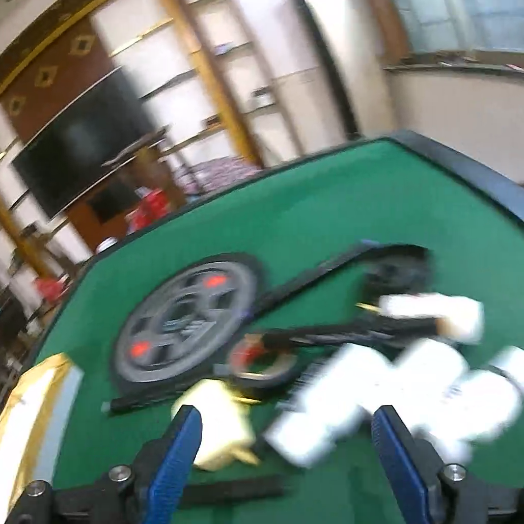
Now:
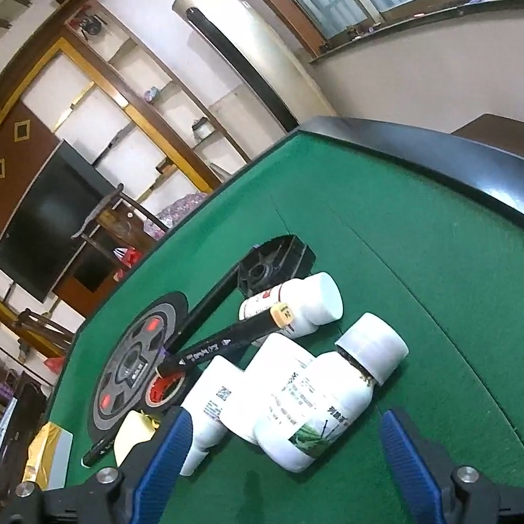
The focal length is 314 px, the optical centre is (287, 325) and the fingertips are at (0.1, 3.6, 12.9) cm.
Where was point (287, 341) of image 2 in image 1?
[449, 351]
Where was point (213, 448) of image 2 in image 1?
[343, 442]
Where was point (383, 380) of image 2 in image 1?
out of view
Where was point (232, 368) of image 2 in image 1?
[382, 362]
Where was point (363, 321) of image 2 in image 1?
[514, 351]
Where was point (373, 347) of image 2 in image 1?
out of view
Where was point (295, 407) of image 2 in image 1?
[462, 412]
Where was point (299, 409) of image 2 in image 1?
[466, 414]
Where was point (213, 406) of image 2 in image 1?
[355, 395]
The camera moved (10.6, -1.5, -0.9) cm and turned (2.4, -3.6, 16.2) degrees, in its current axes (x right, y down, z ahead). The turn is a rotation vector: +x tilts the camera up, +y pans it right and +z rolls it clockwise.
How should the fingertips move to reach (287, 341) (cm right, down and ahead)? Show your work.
In image 1: (449, 351)
Lens distortion: too large to triangulate
Depth ≈ 16.5 cm
Right of the camera = (x − centre x) × depth / focal length = (287 − 287) × 16.5 / 314 = 0.0 cm
Down from the camera = (y − centre y) × depth / focal length = (341 − 325) × 16.5 / 314 = 0.8 cm
From the fingertips = (right, down, depth) − fingertips = (0.0, 0.8, 16.5) − (0.1, 3.6, 12.9) = (-0.1, -2.8, 3.6) cm
Would closing now pinch that exact spot? no
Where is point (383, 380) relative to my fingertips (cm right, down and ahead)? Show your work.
In image 1: out of view, so can't triangulate
Depth ≈ 13.4 cm
Right of the camera ≈ 4.3 cm
Down from the camera ≈ 2.5 cm
From the fingertips = (right, down, depth) − fingertips = (4.3, 2.5, 13.4) − (0.1, 3.6, 12.9) = (4.2, -1.1, 0.5) cm
Would closing now pinch that exact spot? maybe
